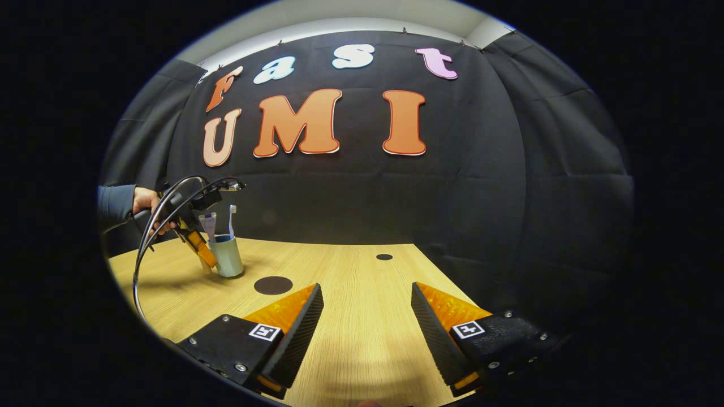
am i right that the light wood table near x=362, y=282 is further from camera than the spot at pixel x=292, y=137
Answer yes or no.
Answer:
no
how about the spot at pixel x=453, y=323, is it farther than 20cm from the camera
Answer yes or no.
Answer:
no
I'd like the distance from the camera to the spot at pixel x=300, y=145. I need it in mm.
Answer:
604mm
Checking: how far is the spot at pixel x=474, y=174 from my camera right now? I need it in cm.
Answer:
60.5cm
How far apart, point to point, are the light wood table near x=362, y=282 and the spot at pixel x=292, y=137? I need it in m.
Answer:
0.602m
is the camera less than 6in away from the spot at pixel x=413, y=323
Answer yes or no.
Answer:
no
